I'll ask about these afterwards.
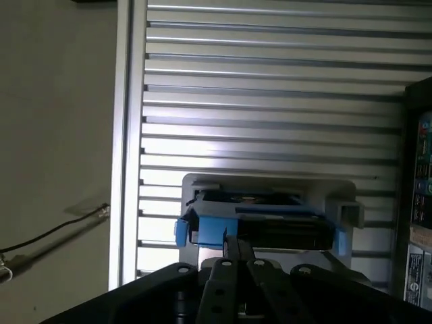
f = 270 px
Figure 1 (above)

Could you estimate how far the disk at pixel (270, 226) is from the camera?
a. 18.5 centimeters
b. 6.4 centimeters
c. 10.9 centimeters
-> a
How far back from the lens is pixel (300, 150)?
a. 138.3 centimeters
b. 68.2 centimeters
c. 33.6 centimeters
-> c
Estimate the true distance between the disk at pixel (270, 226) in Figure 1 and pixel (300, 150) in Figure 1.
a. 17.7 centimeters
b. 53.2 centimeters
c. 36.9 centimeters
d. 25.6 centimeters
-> a
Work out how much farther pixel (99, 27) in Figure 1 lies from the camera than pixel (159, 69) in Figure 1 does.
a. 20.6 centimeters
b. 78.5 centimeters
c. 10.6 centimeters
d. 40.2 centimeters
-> b
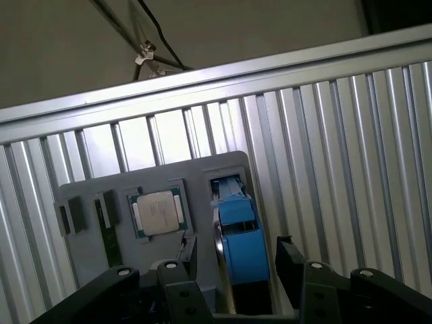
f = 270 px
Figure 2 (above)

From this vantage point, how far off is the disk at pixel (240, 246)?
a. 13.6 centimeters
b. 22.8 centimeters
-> a
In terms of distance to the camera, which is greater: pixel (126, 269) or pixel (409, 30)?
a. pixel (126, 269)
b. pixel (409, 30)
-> b
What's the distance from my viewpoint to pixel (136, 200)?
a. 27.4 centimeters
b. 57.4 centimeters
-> a
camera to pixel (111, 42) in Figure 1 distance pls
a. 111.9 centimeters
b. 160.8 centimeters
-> a
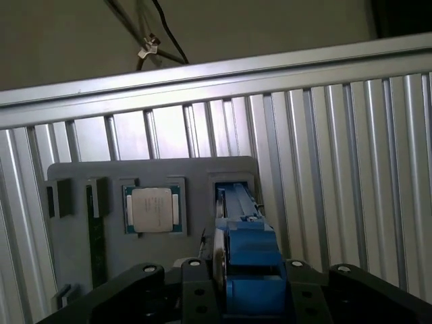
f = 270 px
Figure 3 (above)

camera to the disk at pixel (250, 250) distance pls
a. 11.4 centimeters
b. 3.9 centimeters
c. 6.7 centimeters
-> a
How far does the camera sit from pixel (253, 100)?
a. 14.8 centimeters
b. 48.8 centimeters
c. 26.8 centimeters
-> c
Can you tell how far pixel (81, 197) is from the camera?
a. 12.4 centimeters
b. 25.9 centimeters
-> b
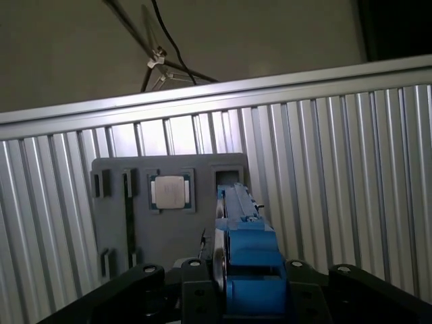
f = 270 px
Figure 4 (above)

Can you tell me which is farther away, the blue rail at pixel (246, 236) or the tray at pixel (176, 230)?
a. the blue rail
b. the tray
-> b
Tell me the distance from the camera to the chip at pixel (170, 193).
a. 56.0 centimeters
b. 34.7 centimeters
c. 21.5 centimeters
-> b
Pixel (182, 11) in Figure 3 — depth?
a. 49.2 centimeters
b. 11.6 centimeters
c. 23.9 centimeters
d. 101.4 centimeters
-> d
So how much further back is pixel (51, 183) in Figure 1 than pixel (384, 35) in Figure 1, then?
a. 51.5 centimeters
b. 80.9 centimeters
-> b
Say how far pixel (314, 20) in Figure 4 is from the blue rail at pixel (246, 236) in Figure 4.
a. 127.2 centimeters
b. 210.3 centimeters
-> a
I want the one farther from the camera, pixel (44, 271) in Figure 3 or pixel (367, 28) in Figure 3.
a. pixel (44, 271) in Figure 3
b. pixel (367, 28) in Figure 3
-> b
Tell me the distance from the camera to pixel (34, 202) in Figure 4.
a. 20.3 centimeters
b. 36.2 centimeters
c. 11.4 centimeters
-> b
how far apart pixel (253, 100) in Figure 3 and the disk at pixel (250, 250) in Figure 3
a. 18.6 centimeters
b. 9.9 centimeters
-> a
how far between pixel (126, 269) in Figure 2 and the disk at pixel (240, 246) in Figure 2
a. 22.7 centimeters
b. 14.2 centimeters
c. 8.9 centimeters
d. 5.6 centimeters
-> d
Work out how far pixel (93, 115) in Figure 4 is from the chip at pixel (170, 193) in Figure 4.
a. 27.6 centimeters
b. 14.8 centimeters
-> b
